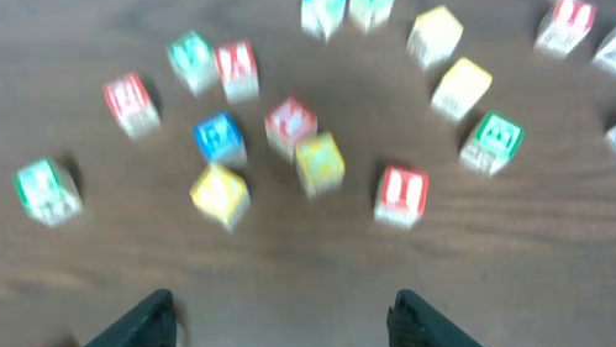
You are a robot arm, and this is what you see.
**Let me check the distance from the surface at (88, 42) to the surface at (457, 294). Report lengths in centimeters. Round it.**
39 centimeters

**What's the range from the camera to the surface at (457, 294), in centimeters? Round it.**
30 centimeters

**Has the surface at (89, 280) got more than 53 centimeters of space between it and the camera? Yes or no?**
no

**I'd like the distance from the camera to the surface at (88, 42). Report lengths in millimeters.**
365 millimeters

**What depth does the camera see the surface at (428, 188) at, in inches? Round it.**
13 inches

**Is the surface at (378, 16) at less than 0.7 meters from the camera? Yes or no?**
yes

